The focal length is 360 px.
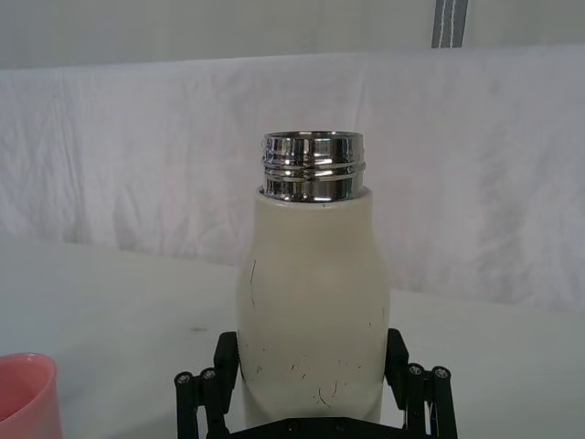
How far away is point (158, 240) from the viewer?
674 mm

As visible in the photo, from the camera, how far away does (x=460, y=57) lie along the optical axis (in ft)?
1.473

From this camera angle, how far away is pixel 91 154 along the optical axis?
66.3 cm

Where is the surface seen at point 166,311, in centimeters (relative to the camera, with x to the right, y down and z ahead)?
(-15.7, 10.5, 43.8)

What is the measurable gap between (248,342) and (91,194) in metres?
0.668

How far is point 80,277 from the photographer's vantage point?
0.529m

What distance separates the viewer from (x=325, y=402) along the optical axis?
0.145m

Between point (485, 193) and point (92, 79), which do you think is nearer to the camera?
point (485, 193)

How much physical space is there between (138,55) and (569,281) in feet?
3.149

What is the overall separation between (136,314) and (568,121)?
0.573 meters

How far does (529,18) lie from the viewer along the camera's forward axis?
23.53 inches

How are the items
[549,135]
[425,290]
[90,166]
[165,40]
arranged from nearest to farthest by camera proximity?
[549,135] → [425,290] → [90,166] → [165,40]

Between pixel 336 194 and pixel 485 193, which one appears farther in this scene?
pixel 485 193

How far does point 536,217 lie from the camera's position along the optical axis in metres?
0.473

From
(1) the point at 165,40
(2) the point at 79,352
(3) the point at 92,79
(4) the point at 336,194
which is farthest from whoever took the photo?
(1) the point at 165,40

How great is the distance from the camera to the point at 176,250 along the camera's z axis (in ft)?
2.193

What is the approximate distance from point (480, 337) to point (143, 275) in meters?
0.453

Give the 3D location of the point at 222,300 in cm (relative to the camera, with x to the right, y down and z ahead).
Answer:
(-9.4, 9.7, 46.3)

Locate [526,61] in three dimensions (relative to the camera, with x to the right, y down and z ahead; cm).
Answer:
(27.7, -19.7, 42.9)

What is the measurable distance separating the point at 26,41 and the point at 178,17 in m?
0.467

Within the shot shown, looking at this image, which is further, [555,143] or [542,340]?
[555,143]

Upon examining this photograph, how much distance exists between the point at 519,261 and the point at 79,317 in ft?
1.889

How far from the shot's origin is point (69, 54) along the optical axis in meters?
0.905
